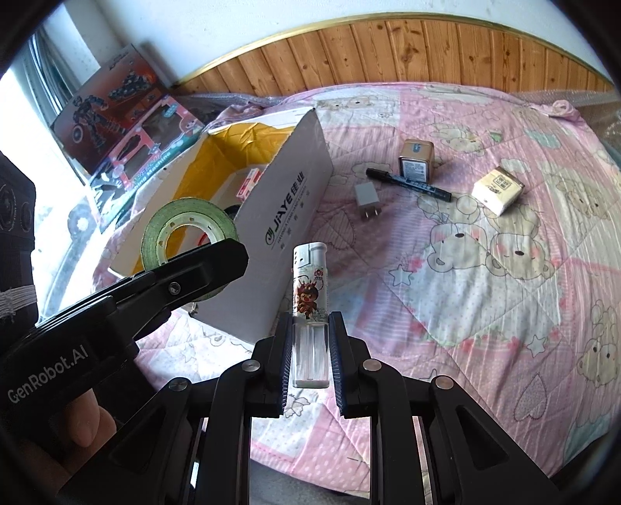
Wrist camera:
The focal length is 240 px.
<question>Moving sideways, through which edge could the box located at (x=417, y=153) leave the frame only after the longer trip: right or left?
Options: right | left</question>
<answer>left</answer>
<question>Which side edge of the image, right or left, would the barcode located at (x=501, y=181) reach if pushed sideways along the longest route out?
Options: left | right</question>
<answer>left</answer>
